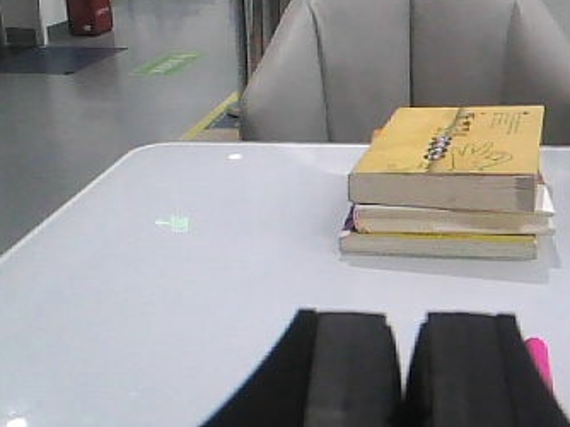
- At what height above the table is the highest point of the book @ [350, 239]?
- About 16 millimeters.
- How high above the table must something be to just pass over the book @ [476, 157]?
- About 70 millimeters.
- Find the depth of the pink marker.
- About 489 millimeters.
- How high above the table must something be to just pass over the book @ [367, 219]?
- About 36 millimeters.
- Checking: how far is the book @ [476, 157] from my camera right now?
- About 666 millimeters.
